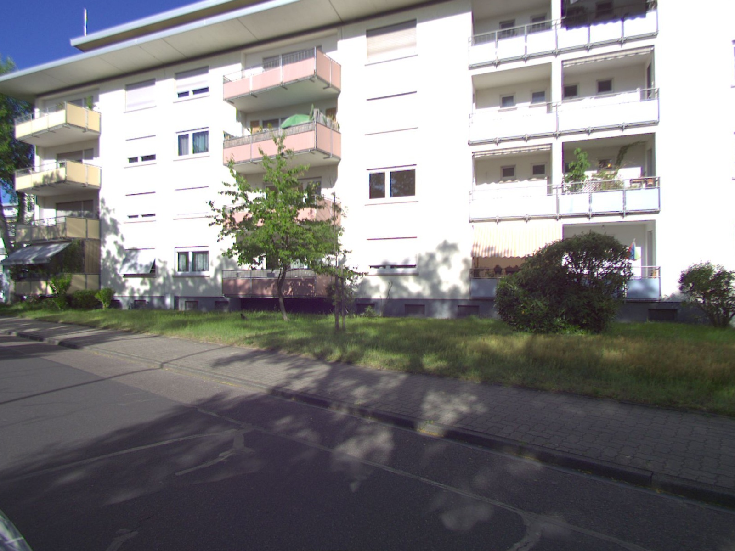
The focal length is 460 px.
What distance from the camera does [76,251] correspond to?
72.3ft

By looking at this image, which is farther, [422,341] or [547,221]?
[547,221]

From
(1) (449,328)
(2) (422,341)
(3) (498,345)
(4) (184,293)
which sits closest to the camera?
(3) (498,345)

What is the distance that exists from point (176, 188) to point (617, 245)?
735 inches

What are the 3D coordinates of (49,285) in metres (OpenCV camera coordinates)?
(-14.96, 0.47, 20.69)

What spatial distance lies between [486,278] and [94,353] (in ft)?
43.3

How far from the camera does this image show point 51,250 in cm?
2239

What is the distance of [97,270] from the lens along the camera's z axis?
23.0 metres

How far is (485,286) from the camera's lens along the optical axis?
16.7 metres

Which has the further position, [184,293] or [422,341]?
[184,293]

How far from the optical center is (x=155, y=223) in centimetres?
2198

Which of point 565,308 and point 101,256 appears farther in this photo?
point 101,256

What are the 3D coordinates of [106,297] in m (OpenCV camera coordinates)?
(-12.11, 1.01, 20.55)

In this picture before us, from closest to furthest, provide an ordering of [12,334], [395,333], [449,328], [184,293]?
1. [395,333]
2. [449,328]
3. [12,334]
4. [184,293]

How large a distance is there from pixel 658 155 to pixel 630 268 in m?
5.87

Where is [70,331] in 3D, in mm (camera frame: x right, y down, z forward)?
(-9717, 1778, 14430)

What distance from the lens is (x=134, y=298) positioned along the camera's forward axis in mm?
22327

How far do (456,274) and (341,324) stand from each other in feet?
18.9

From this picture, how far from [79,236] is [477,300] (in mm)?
19464

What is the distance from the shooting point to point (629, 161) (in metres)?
16.8

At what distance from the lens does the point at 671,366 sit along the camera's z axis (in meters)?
6.29

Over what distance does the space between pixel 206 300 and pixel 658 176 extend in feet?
59.5

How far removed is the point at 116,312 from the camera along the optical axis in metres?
20.0
